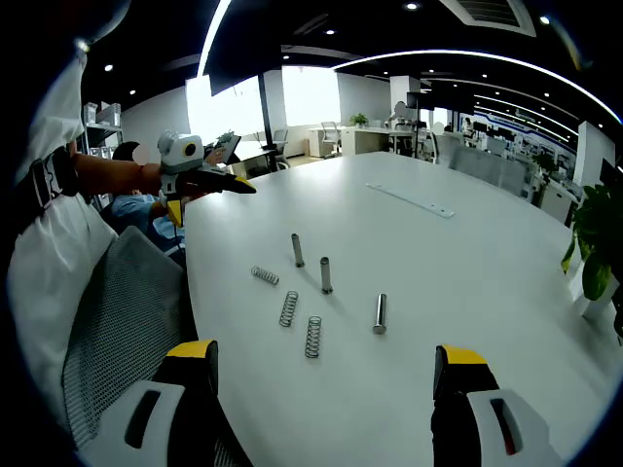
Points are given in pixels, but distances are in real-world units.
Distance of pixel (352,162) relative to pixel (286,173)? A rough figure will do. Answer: roughly 13 in
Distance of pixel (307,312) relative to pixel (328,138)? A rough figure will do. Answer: roughly 184 in
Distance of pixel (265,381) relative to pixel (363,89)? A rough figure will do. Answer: roughly 251 in
